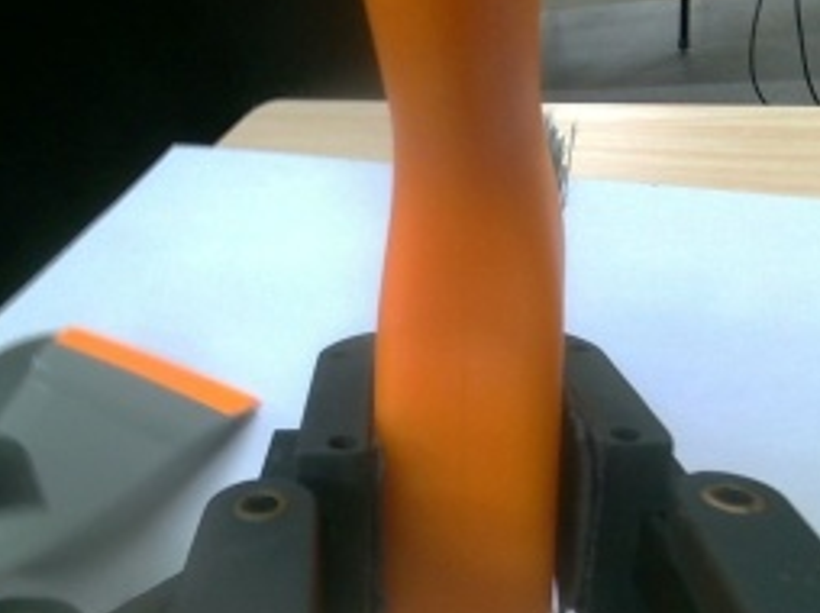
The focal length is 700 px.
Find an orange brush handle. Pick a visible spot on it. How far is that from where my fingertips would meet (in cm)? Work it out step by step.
Where the fingertips would meet: pixel (445, 388), depth ≈ 11.2 cm
Orange brush handle: pixel (469, 333), depth ≈ 7.8 cm
Ahead = object depth − fingertip depth = 7.8 − 11.2 = -3.4 cm
Right of the fingertips ≈ 0.0 cm
Down from the fingertips ≈ -0.8 cm
Distance = √(ahead² + right² + down²) = √((-3.4)² + 0.0² + (-0.8)²) = 3.5 cm
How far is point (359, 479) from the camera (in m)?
0.075
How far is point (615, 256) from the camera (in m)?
0.327
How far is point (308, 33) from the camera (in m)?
1.130
